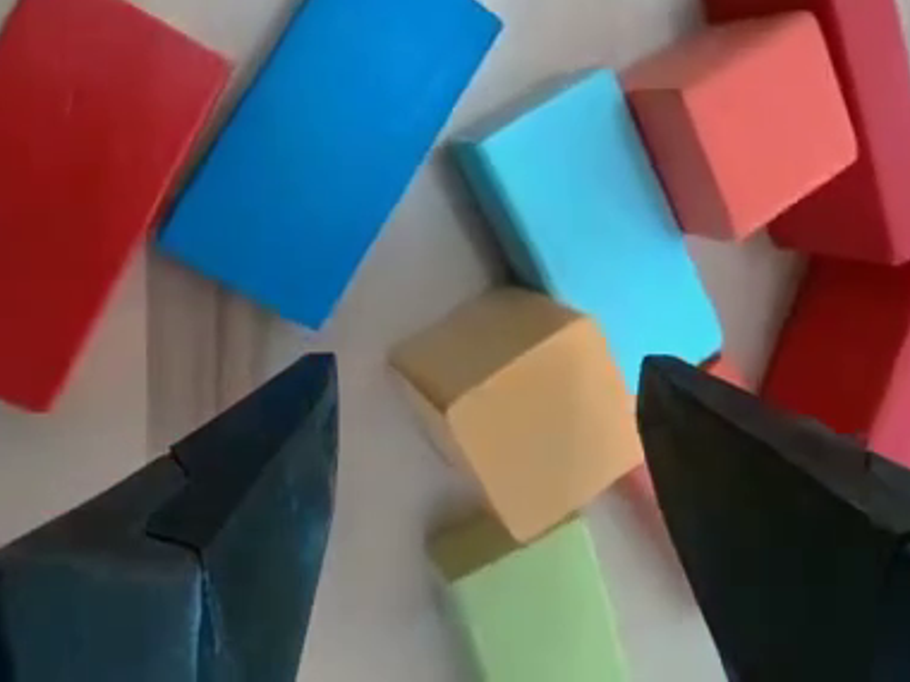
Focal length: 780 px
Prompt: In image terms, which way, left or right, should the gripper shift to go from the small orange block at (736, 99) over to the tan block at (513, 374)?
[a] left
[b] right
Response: a

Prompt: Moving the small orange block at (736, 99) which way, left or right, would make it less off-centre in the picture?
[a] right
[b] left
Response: b

